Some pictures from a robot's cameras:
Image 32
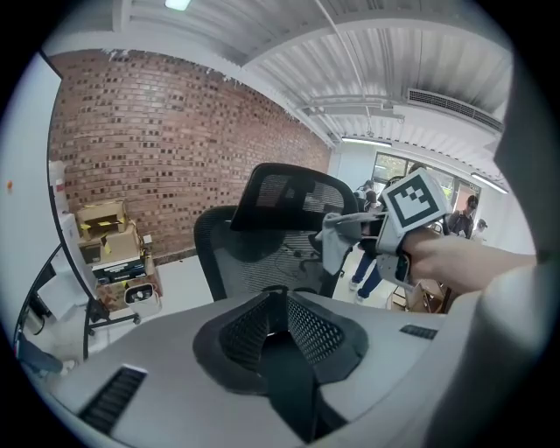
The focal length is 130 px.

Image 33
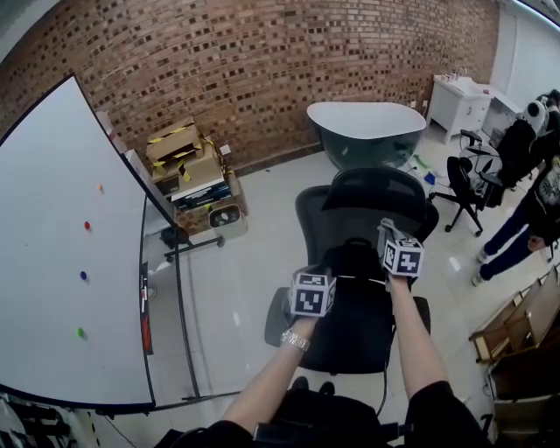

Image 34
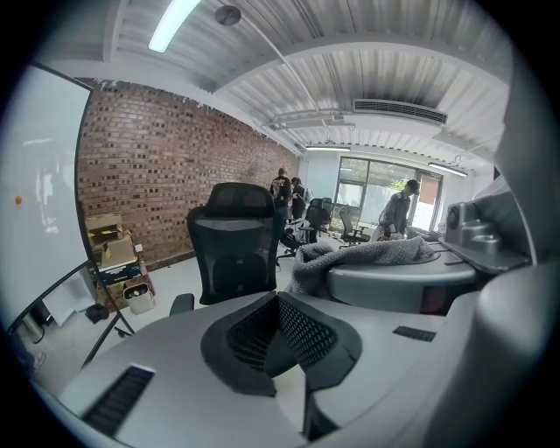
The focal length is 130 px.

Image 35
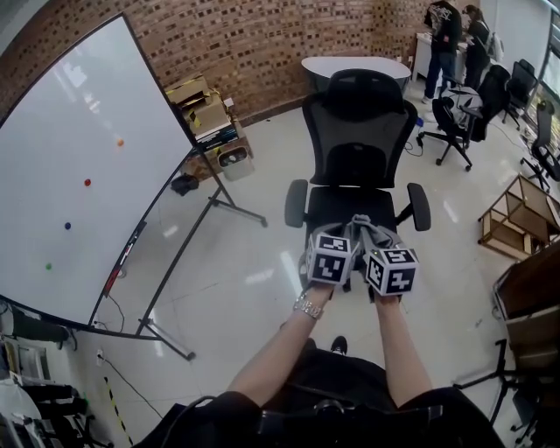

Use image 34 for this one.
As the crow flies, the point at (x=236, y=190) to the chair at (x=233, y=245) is 0.28 meters.
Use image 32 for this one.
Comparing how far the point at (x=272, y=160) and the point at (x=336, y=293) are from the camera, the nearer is the point at (x=336, y=293).
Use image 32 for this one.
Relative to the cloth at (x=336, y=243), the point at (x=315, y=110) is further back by 1.72 meters.
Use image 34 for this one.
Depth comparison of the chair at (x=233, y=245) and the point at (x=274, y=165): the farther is the point at (x=274, y=165).
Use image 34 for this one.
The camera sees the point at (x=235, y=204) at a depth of 0.61 meters.
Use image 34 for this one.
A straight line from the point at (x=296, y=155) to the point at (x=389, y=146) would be 2.76 meters long.
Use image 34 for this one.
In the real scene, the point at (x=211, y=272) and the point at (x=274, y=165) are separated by 3.08 meters, point to point.
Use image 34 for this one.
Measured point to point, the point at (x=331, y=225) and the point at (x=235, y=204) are 4.02 meters apart.
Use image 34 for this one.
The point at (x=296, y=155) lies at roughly 4.00 meters from the camera.
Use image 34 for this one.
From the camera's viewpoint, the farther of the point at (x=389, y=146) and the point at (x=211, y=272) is the point at (x=389, y=146).
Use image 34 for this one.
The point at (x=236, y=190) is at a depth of 0.59 meters.
